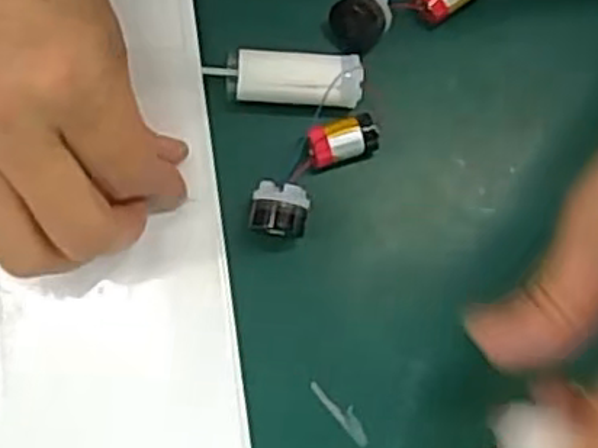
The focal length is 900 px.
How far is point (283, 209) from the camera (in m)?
0.332
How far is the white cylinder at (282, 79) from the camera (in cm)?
35.5
